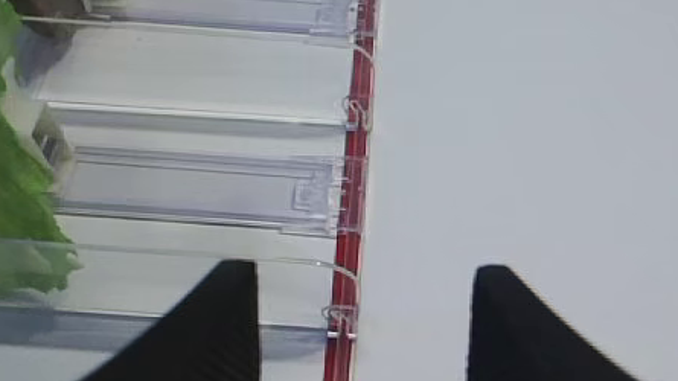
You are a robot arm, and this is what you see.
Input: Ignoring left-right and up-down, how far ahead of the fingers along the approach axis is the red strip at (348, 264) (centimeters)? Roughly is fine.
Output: 17
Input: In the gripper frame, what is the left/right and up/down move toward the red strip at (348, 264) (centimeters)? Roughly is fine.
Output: left: 1, then down: 10
